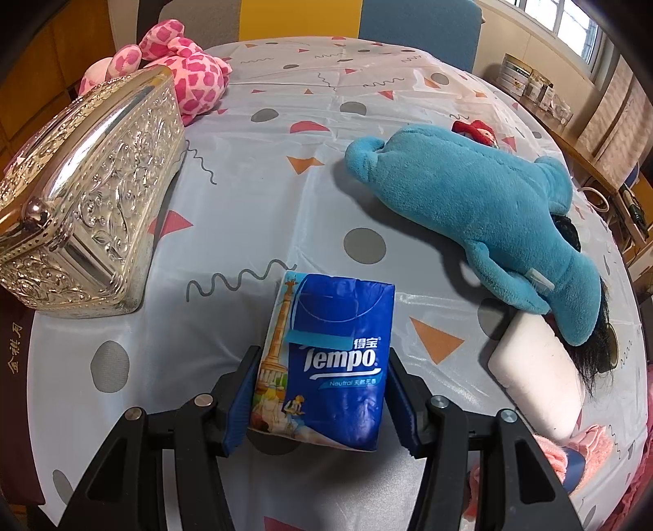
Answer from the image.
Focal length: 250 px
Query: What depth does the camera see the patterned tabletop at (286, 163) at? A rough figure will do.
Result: It's about 7 inches away.
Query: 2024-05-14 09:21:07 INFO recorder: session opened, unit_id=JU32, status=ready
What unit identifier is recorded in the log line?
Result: JU32
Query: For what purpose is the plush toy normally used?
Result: It is normally used for play or for comfort.
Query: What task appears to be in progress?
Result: Grasping or placing a small packet
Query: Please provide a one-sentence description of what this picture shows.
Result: A black two-fingered gripper is positioned around a small packet on a table with a patterned cover, with a blue plush toy, an ornate metallic box and other items nearby.
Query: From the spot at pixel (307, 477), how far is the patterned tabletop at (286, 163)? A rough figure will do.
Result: I'd say 8 inches.
